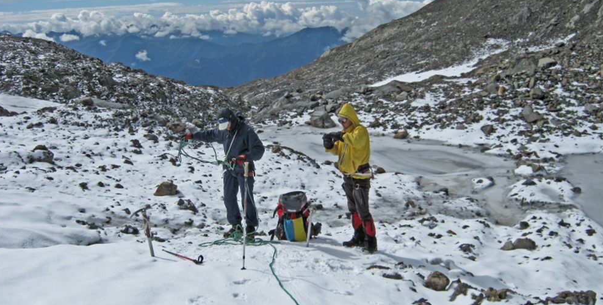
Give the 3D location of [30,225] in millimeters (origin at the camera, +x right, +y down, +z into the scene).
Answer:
(-3718, 1004, 4813)

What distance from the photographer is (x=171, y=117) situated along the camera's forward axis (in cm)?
1631

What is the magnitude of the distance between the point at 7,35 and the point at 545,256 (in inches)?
1167

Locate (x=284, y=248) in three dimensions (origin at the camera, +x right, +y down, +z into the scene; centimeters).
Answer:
(-25, 140, 516)

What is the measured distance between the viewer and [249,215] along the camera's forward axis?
5848mm

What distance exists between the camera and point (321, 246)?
5567 millimetres

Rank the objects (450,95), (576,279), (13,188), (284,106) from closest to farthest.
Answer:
1. (576,279)
2. (13,188)
3. (450,95)
4. (284,106)

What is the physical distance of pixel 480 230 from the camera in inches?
269

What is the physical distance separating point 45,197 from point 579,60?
21.8 meters

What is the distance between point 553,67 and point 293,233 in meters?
17.6

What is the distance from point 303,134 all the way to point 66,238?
1204 centimetres

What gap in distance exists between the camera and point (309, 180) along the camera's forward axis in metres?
9.69

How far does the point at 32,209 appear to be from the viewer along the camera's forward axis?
534cm

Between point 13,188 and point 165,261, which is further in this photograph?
point 13,188

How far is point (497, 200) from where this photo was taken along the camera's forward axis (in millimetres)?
8936

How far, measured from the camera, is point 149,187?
7.90 meters

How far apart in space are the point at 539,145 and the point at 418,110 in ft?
18.4

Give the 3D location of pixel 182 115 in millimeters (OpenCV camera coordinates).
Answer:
(-6091, -1868, 17998)

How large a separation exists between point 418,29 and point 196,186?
40043 mm

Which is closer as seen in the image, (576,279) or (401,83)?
(576,279)

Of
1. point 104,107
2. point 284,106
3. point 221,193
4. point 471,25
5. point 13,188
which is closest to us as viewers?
point 13,188

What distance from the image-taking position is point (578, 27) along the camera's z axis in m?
27.8
